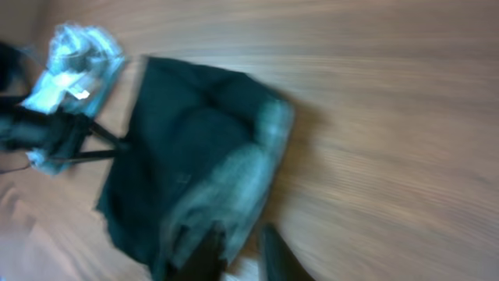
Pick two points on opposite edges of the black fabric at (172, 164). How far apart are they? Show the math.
Actual span ≈ 26.8 cm
Edge pixels: (133, 258), (214, 68)
Span in the image = √((214 - 133)² + (258 - 68)²) = 207 px
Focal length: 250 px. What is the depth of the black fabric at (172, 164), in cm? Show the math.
Distance = focal length · actual span / span in the image = 250 · 26.8 / 207 = 32.4 cm
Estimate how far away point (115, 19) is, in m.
0.521
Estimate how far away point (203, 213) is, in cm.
27.9
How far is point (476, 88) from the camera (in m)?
0.207
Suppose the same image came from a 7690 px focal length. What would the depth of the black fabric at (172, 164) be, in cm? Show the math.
Distance = focal length · actual span / span in the image = 7690 · 26.8 / 207 = 995.6 cm
